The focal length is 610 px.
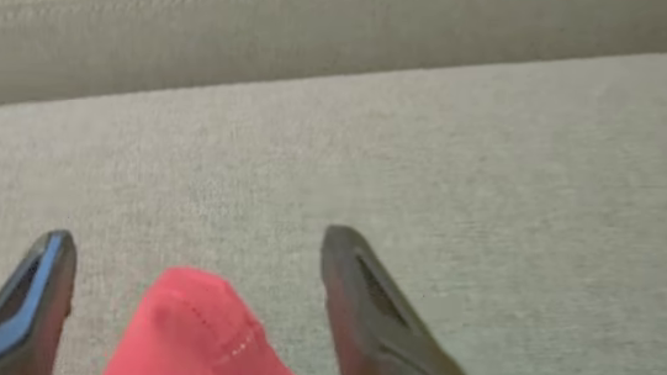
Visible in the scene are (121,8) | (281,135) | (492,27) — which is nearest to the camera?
(281,135)

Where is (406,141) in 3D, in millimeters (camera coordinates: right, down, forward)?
(25, -16, 229)

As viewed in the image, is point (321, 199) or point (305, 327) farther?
point (321, 199)

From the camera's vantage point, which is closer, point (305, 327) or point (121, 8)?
point (305, 327)

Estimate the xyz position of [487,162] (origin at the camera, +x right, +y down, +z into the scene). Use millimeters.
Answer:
(51, -8, 224)

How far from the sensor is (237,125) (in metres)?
0.229

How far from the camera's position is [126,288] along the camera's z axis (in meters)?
0.176

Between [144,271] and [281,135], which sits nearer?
[144,271]

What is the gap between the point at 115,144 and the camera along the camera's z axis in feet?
0.710

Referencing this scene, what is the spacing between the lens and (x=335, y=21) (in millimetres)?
351

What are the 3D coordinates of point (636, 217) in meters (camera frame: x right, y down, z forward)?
(0.091, 0.010, 0.213)

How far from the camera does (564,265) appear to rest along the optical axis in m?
0.198

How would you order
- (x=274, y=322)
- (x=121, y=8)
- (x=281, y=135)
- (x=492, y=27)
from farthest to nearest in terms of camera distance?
(x=492, y=27)
(x=121, y=8)
(x=281, y=135)
(x=274, y=322)

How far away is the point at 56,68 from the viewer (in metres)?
0.335

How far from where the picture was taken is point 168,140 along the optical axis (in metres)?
0.220

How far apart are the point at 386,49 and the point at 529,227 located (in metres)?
0.184

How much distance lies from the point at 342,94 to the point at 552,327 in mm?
113

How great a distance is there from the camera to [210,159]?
0.705 ft

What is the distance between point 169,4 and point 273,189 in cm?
17.7

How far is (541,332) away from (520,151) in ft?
0.228

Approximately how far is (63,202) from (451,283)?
128mm

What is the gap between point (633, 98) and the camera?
256mm
